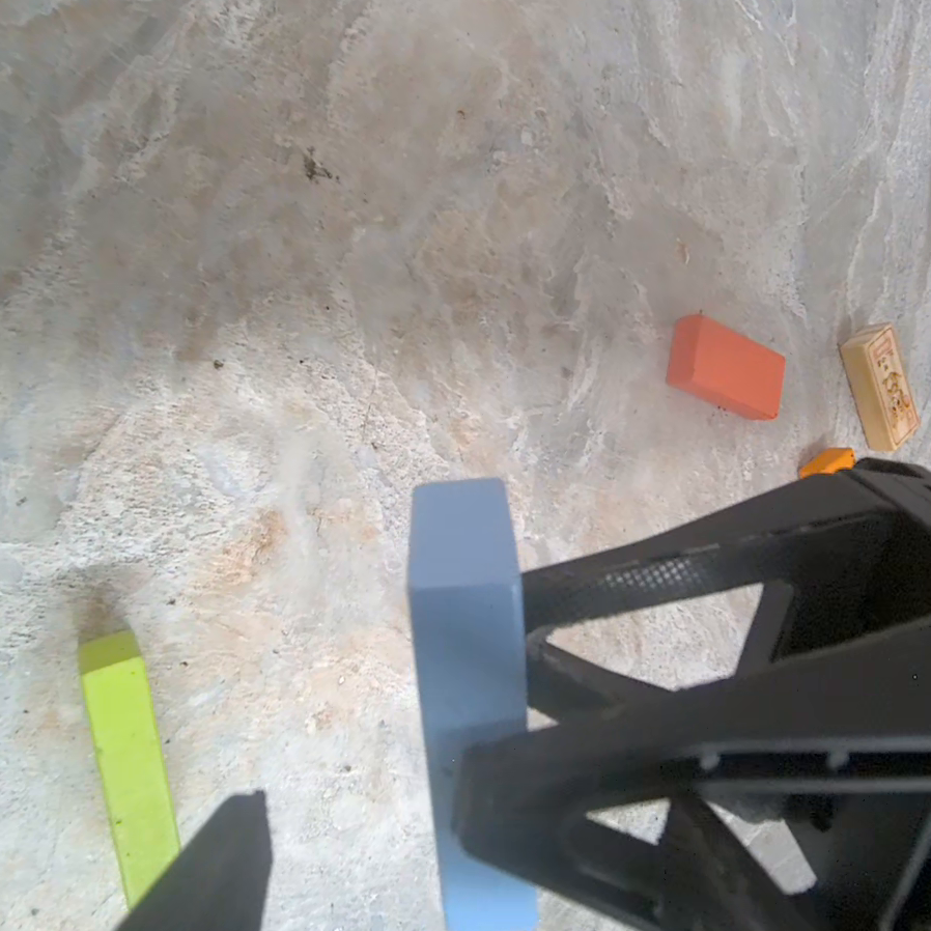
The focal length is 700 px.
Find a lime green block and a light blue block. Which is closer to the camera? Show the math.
Lime green block: pixel (110, 658), depth ≈ 18.1 cm
Light blue block: pixel (469, 645), depth ≈ 9.3 cm
Compare the depths: 9.3 < 18.1
Closer to the camera: light blue block
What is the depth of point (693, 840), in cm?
8.5
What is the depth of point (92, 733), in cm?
17.6
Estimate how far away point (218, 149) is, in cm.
22.2
